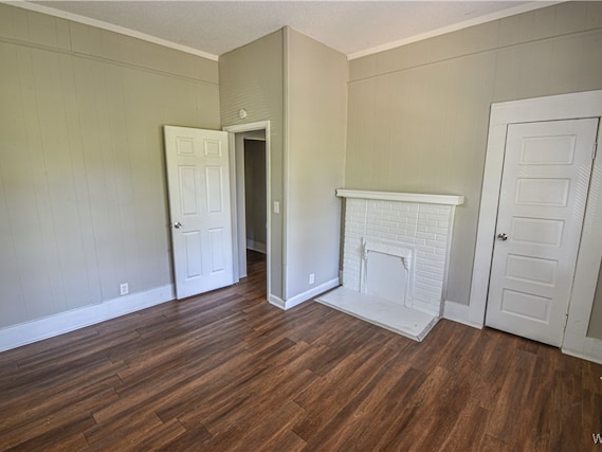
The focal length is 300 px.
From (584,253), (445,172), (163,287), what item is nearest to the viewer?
(584,253)

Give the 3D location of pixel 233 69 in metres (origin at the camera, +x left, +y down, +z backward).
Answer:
(0.78, -1.80, -3.50)

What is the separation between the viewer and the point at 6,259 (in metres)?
2.57

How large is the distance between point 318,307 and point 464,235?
1.71 metres

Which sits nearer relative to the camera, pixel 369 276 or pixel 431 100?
pixel 431 100

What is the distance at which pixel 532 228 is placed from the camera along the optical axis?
2.61 m

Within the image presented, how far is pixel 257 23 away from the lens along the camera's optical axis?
9.28 ft

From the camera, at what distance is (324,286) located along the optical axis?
3.85 metres

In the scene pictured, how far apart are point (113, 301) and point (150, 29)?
2748 millimetres

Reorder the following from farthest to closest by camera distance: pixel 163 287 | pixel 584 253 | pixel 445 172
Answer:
pixel 163 287, pixel 445 172, pixel 584 253

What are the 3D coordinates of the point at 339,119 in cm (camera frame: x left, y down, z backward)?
(-46, -127, -361)

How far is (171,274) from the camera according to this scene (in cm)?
363

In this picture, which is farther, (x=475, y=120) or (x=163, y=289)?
(x=163, y=289)

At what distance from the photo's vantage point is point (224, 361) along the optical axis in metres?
2.48

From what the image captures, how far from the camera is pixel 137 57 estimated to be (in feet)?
10.0

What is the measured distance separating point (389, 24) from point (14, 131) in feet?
11.0

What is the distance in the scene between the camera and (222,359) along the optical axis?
2.51m

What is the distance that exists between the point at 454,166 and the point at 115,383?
3431 millimetres

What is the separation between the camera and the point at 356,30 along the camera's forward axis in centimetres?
292

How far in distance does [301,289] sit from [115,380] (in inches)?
75.3

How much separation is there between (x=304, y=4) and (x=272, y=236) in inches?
86.4

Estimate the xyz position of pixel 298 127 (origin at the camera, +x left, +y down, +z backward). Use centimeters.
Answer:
(2, -102, -313)
